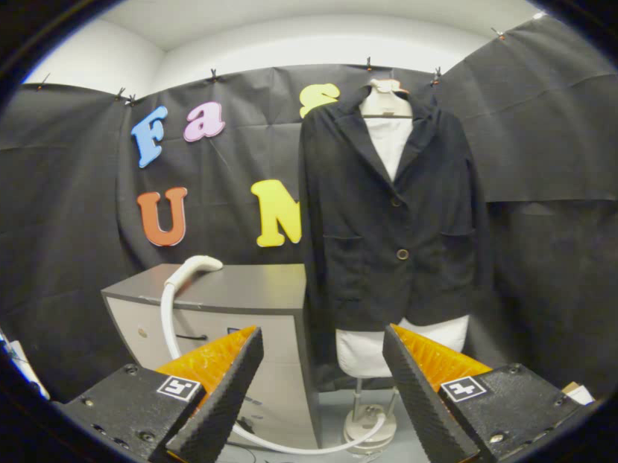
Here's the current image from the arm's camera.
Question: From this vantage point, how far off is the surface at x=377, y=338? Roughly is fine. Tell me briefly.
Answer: Looks like 49 centimeters.

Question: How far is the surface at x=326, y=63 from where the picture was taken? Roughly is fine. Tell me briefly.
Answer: Maybe 95 centimeters.

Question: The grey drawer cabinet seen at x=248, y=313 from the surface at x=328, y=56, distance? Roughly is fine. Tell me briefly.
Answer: 138 centimeters

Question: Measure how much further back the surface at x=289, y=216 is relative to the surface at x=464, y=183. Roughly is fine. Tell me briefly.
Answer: About 54 centimeters.

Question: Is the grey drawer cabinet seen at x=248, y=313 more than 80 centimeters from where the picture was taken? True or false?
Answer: false

